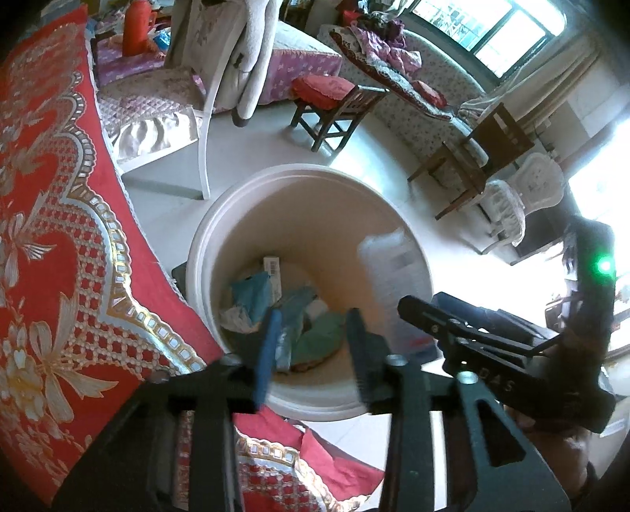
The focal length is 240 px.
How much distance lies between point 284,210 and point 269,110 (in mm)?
1372

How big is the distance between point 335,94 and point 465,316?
122.7cm

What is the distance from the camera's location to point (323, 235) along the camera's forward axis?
366 millimetres

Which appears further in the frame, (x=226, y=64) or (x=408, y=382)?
(x=226, y=64)

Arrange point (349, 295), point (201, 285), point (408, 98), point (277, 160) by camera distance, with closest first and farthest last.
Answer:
1. point (201, 285)
2. point (349, 295)
3. point (277, 160)
4. point (408, 98)

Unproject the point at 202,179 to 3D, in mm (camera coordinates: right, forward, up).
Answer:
(-426, 845, 302)

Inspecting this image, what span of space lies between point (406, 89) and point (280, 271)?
6.463 feet

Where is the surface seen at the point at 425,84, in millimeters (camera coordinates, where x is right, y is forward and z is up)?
(1160, 1792, 1758)

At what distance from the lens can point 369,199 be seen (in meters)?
0.287

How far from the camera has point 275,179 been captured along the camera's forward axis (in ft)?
0.812

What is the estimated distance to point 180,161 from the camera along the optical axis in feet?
3.135

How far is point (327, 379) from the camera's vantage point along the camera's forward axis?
297mm

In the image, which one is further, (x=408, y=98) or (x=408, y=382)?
(x=408, y=98)

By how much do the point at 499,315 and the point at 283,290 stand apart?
1.083ft

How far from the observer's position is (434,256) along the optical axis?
138.5cm

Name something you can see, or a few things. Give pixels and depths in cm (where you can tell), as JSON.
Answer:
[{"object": "white chair", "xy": [205, 130], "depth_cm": 63.1}, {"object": "box", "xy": [388, 276]}, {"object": "white bucket", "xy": [299, 173], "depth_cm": 25.8}]

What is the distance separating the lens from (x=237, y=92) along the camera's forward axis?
547mm

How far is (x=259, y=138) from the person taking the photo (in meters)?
1.197
